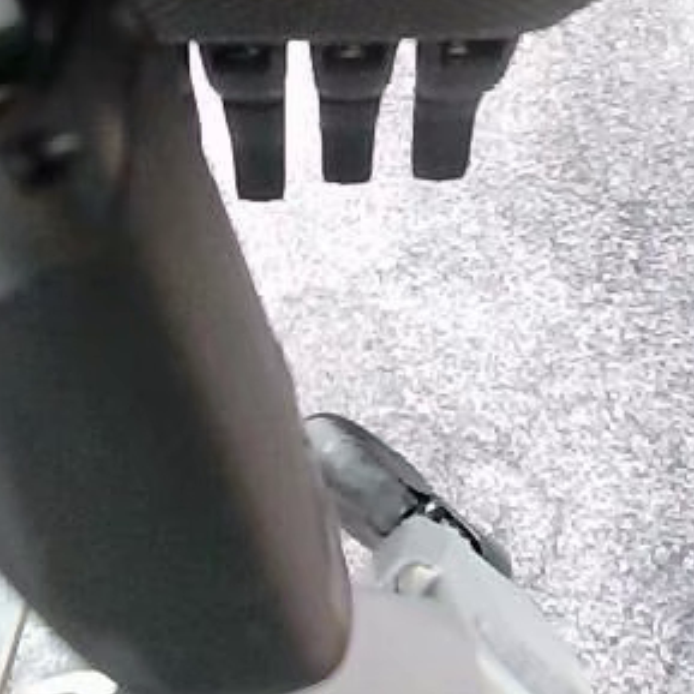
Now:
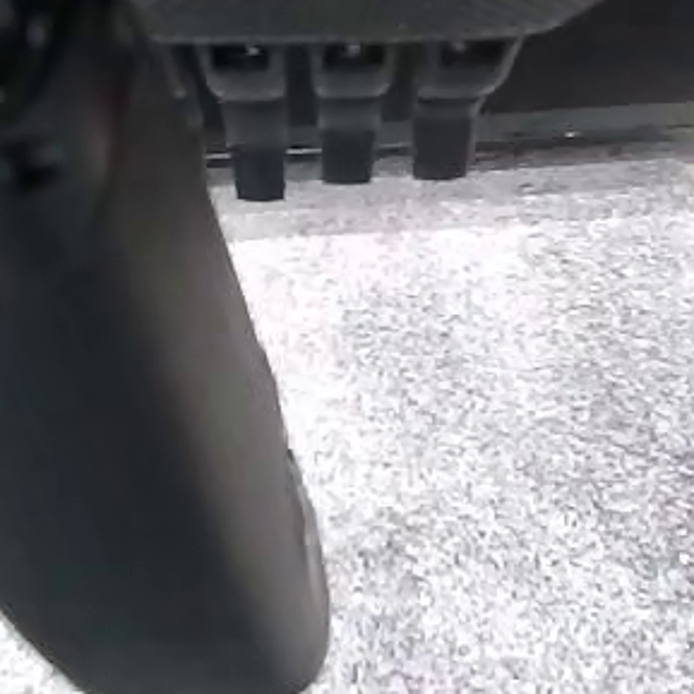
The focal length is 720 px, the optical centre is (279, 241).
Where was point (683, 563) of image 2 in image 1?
[605, 279]
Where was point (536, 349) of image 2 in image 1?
[528, 116]
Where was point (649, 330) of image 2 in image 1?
[625, 99]
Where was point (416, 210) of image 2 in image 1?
out of view
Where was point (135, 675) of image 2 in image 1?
on the gripper
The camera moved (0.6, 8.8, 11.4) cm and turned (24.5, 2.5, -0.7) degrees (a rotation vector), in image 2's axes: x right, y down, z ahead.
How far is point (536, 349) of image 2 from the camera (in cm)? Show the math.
In image 1: (528, 116)
Lens distortion: small
Corrected for the turn = (528, 116) rotated by (-24.5, -2.5, 0.7) degrees = (497, 432)
Shift in y = 432 − 349 = 83 px
Pixels from centre = 432 − 241 = 191 px
Depth = (focal length × move down − pixels from centre × move ahead) ÷ shift = (720 × 8.8 − 191 × 11.4) ÷ 83 = (6336 − 2177.4) ÷ 83 = 4158.6 ÷ 83 = 50.1 cm
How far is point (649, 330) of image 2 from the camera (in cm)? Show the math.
In image 1: (625, 99)
Lens distortion: small
Corrected for the turn = (625, 99) rotated by (-24.5, -2.5, 0.7) degrees = (590, 416)
Shift in y = 416 − 330 = 86 px
Pixels from centre = 416 − 241 = 175 px
Depth = (focal length × move down − pixels from centre × move ahead) ÷ shift = (720 × 8.8 − 175 × 11.4) ÷ 86 = (6336 − 1995) ÷ 86 = 4341 ÷ 86 = 50.5 cm
